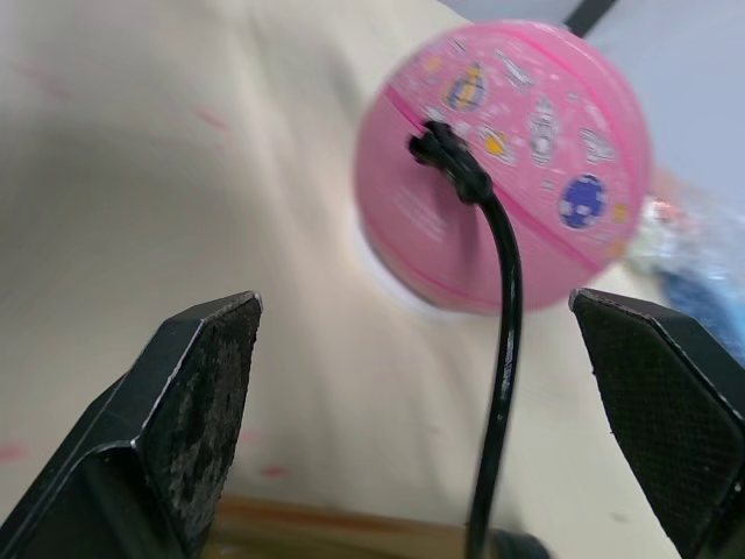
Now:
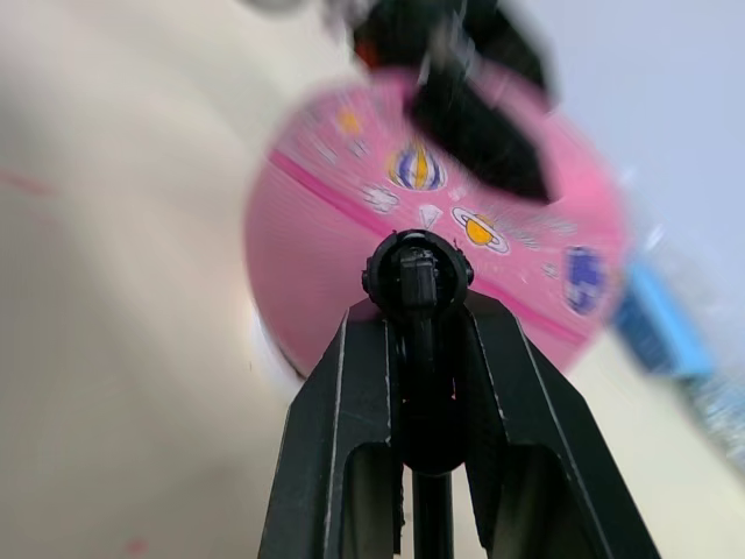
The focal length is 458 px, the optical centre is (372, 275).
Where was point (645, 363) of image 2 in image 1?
hidden
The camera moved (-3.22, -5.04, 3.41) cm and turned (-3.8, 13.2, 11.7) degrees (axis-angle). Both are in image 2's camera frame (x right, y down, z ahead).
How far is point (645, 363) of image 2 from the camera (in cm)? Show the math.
In image 1: hidden, so can't triangulate
Depth ≈ 47.7 cm
